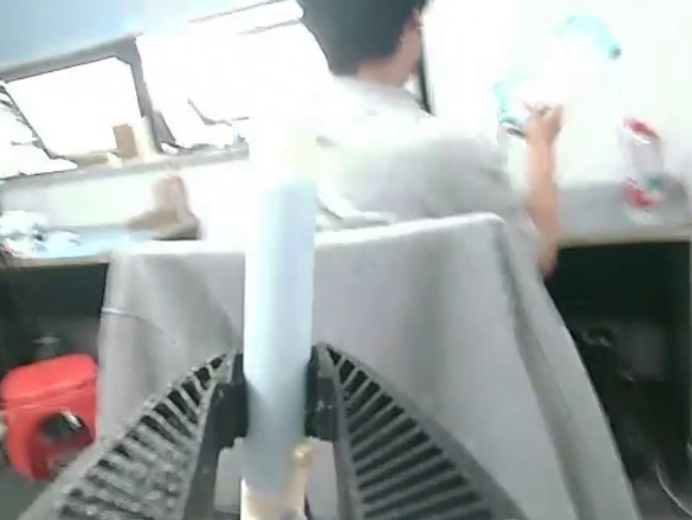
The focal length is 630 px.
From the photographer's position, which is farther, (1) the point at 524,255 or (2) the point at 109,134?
(2) the point at 109,134

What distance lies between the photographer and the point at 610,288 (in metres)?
1.46

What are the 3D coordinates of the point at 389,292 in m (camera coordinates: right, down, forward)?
(0.042, 0.032, 0.614)

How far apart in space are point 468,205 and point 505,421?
24.1cm

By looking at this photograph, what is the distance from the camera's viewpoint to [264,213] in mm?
123

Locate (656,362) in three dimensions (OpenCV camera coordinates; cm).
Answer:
(70.5, 23.2, 148.5)

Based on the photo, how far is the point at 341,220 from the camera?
71.8 cm

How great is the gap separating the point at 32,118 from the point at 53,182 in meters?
0.24

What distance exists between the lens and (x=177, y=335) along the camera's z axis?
2.139 ft

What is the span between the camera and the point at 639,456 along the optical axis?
1469 millimetres

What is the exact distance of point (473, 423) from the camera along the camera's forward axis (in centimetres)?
64.2

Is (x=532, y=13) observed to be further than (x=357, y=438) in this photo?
Yes

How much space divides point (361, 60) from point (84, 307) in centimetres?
159.2

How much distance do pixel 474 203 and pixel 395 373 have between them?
22.3 cm

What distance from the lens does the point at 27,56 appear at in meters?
2.14

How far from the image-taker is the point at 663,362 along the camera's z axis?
4.851ft

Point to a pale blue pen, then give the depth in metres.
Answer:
(281,275), 0.125 metres

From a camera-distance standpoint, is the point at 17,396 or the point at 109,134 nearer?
the point at 17,396
